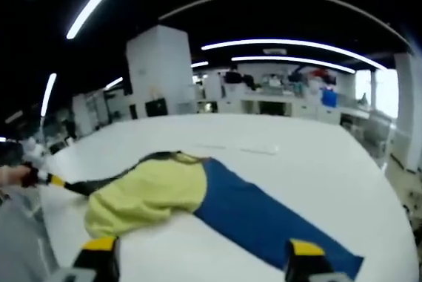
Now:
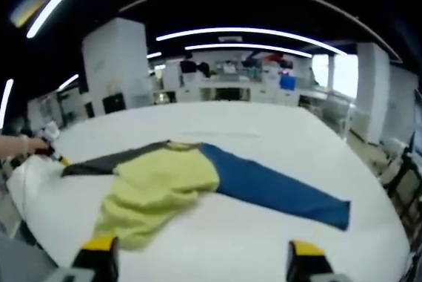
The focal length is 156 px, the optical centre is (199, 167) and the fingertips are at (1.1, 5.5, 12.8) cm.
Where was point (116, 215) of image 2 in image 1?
[95, 211]
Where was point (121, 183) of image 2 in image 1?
[112, 185]
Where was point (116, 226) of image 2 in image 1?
[94, 222]
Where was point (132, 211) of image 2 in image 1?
[108, 212]
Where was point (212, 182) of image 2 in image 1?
[191, 202]
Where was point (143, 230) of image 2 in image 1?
[109, 230]
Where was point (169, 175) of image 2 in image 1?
[154, 187]
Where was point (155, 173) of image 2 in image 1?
[144, 182]
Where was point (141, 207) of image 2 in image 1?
[115, 210]
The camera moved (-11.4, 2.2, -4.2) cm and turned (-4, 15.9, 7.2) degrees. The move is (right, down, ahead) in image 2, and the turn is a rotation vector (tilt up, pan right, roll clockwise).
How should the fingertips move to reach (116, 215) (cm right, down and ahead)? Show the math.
In image 1: (95, 211)
Lens distortion: too large to triangulate
Estimated depth ~ 22.8 cm
Right of the camera ~ -14.1 cm
Down from the camera ~ 8.1 cm
From the fingertips = (right, down, depth) - fingertips = (-14.1, 8.1, 22.8) - (1.1, 5.5, 12.8) = (-15.2, 2.6, 10.0) cm
Between the fingers? no
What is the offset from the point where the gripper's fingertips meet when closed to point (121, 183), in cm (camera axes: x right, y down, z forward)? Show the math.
In image 1: (112, 185)
Lens distortion: too large to triangulate
Estimated depth ~ 28.8 cm
Right of the camera ~ -15.9 cm
Down from the camera ~ 3.2 cm
From the fingertips = (right, down, depth) - fingertips = (-15.9, 3.2, 28.8) - (1.1, 5.5, 12.8) = (-17.0, -2.3, 16.0) cm
Between the fingers? no
